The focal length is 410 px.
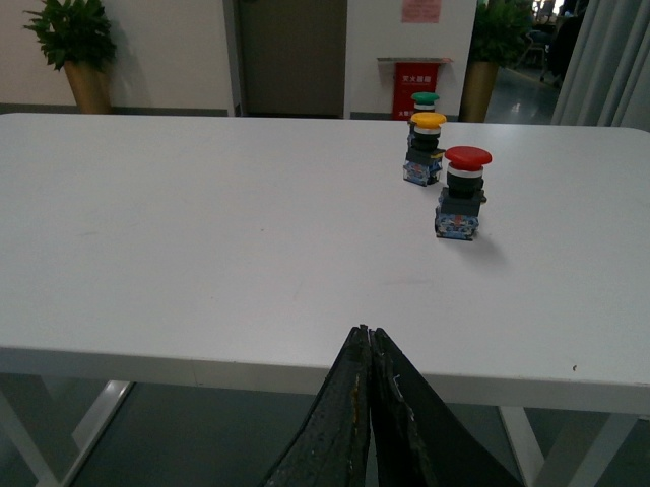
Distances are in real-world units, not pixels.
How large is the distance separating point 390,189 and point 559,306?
0.225 m

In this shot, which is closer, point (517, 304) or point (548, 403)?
point (548, 403)

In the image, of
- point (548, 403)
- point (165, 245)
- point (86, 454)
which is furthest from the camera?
point (86, 454)

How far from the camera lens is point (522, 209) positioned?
414 millimetres

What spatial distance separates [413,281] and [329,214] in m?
0.131

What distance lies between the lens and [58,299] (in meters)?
0.288

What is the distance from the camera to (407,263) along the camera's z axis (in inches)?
12.86

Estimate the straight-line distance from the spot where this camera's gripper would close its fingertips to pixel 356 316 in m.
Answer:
0.175

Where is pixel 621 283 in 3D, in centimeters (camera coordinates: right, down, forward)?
(22.7, 2.7, 30.7)

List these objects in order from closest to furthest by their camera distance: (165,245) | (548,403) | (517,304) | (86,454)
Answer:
(548,403), (517,304), (165,245), (86,454)

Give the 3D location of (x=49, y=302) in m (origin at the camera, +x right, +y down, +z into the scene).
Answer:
(-0.197, 0.039, 0.285)

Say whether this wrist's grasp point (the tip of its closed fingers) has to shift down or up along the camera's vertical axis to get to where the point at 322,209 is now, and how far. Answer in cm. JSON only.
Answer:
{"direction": "up", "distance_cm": 6.2}

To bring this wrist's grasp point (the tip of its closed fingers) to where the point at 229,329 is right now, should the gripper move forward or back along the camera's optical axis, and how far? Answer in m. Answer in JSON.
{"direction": "forward", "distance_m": 0.162}

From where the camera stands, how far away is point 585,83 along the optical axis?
134.6 cm

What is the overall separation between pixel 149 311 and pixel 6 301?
10.8 cm

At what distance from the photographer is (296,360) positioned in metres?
0.239

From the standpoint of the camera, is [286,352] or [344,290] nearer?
[286,352]

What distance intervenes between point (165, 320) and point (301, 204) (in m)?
0.198

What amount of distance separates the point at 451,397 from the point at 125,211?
349 millimetres

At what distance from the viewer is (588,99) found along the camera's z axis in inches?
50.89

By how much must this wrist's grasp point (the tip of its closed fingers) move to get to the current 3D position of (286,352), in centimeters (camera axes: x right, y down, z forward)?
(-3.1, 4.1, 14.4)

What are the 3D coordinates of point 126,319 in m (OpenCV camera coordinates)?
(-0.134, 0.048, 0.271)

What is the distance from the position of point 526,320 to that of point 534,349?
2.7 centimetres

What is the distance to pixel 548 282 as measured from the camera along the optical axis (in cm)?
30.7

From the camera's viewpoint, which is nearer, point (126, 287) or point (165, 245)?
point (126, 287)

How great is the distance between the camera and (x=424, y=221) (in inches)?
15.31

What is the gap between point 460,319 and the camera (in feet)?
0.889
